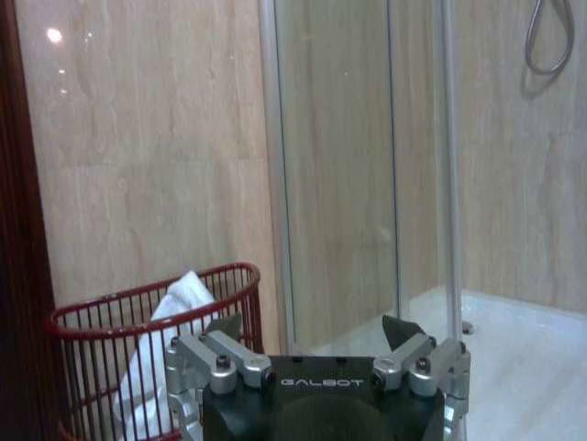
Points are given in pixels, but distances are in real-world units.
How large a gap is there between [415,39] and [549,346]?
0.912 metres

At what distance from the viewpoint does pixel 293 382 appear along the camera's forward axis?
136 mm

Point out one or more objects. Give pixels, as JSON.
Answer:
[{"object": "hamper", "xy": [101, 367]}]

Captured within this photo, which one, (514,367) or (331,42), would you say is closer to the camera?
(331,42)

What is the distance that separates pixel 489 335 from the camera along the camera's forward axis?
103.9 cm

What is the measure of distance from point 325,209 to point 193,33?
0.446m

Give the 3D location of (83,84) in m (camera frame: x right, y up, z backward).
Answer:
(-0.431, 0.204, -0.593)

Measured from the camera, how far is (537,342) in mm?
975

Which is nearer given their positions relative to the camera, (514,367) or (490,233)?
(514,367)

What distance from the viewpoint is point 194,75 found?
2.353 ft

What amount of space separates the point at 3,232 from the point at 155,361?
335 millimetres

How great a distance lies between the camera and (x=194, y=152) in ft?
2.363

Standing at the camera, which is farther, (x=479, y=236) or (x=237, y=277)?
(x=479, y=236)

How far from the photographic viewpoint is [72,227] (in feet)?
1.928

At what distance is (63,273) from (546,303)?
1426mm

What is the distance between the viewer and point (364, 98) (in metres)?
0.597

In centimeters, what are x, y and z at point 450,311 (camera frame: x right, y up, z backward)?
(26.5, -11.8, -51.7)

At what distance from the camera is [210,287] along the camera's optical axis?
73.3cm
